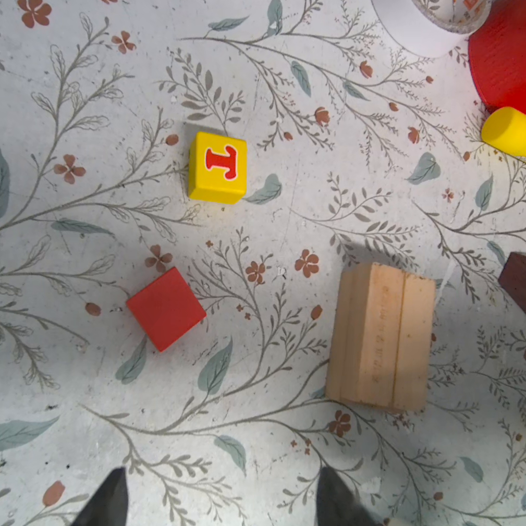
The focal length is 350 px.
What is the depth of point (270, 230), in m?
0.217
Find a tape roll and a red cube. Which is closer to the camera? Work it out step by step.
Tape roll: pixel (416, 24), depth ~ 24.4 cm
Red cube: pixel (166, 308), depth ~ 17.9 cm
Comparison: 17.9 < 24.4
Closer: red cube
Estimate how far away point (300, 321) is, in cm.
21.8
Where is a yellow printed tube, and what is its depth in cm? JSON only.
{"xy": [517, 135], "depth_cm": 26.1}
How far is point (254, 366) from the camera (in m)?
0.207
